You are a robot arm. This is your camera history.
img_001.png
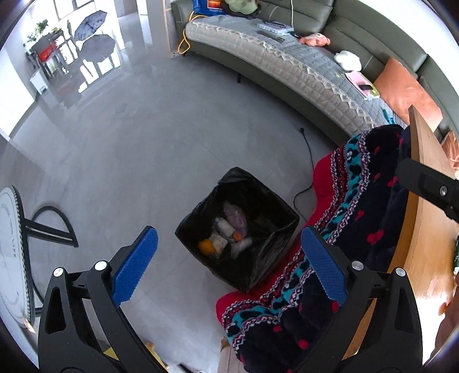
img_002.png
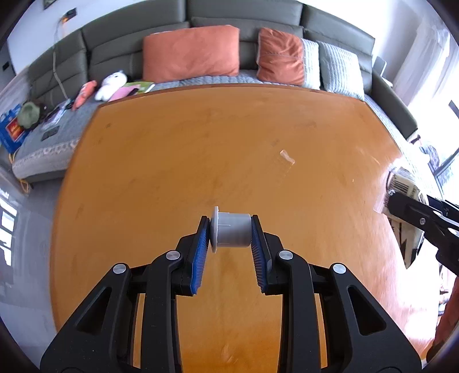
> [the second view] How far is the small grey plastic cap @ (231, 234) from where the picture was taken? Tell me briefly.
Looks like 10.0 cm.
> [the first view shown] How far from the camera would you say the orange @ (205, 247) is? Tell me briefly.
It's 66.1 cm away.
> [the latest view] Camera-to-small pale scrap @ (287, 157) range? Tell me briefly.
Around 24.6 cm.
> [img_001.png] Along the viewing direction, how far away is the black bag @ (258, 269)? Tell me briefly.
It's 51.9 cm away.
